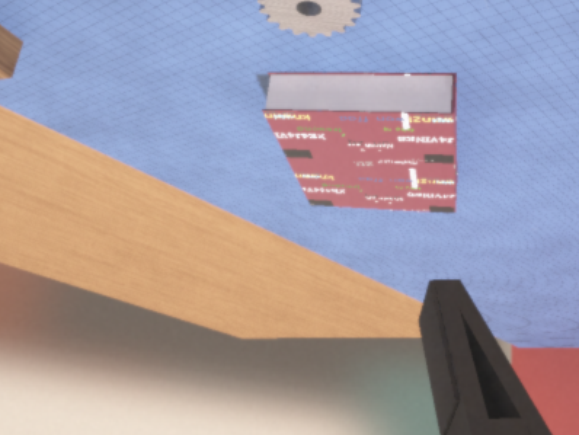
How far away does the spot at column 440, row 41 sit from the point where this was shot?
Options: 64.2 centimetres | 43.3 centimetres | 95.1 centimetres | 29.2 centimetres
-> 43.3 centimetres
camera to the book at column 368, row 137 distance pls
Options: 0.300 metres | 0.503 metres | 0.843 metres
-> 0.503 metres
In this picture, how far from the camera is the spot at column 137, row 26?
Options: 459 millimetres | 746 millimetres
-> 459 millimetres
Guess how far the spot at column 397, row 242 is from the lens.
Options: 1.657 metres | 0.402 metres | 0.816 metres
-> 0.816 metres
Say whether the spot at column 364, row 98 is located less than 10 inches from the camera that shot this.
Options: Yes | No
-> No
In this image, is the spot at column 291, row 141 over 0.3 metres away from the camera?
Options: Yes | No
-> Yes
